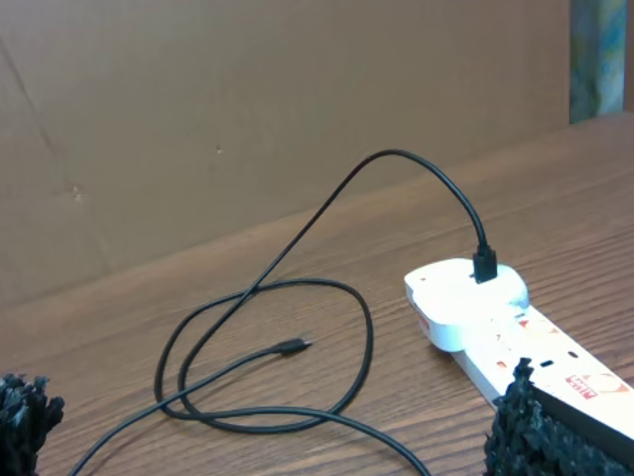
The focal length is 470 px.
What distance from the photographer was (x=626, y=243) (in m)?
0.412

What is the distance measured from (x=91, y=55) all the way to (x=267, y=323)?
1.206 feet

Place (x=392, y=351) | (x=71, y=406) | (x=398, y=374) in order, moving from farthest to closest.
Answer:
(x=71, y=406) > (x=392, y=351) > (x=398, y=374)

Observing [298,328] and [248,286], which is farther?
[248,286]

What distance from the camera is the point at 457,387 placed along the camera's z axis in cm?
31.8

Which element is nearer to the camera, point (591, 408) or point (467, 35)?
point (591, 408)

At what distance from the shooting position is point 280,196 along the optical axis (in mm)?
625

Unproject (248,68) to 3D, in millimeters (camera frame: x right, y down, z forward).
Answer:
(-83, -203, 553)

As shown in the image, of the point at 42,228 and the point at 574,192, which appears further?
the point at 42,228

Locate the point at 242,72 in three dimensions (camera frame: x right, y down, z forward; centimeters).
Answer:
(-9.0, -19.9, 55.4)

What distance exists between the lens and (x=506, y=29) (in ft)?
1.970

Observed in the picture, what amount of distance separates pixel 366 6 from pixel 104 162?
36.9 centimetres

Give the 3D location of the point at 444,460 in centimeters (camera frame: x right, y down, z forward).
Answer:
(7.2, 12.7, 27.5)

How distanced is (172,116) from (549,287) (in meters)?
0.440

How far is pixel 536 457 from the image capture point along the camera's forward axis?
0.283ft

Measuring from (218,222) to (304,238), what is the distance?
0.438 feet

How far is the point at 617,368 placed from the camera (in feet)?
0.999

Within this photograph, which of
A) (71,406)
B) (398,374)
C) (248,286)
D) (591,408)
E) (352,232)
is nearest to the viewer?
(591,408)

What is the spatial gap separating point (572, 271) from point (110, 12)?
528 millimetres

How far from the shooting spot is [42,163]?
0.545 m

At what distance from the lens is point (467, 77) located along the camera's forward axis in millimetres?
615

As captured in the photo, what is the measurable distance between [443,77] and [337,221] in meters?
0.229

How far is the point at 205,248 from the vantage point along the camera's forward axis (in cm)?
60.4
